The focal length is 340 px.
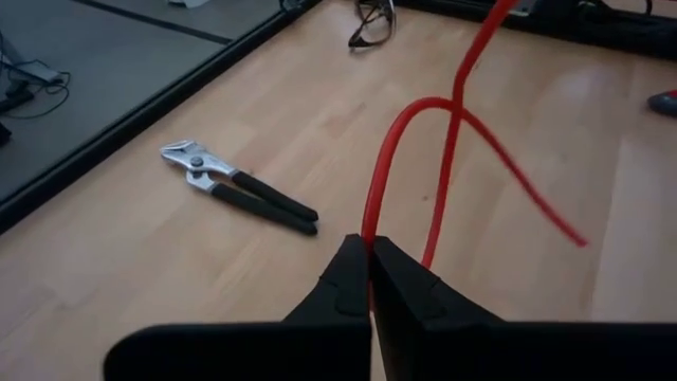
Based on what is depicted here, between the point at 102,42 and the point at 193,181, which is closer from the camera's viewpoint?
the point at 193,181

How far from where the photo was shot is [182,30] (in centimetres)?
218.2

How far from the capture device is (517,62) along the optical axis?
0.444 m

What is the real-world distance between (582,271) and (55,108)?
89.43 inches

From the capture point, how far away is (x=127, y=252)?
0.297m

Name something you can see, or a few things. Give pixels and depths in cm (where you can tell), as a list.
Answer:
- wooden table (128, 266): 28.9 cm
- red wire (452, 139)

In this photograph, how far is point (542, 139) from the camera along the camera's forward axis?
0.355 metres

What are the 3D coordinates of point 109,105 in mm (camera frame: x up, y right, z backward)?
(450, -1180, -1732)

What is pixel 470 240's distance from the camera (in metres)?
0.286

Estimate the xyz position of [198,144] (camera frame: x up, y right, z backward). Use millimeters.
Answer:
(53, -154, -370)

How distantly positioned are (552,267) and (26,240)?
457mm

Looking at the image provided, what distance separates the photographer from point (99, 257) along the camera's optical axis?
0.970 ft

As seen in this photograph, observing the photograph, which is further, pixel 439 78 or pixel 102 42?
pixel 102 42

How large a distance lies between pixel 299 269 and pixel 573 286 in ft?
0.692

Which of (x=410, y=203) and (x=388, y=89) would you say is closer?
(x=410, y=203)

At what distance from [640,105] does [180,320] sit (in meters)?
0.511

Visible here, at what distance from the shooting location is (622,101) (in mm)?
385

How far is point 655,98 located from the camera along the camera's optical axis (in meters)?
0.369
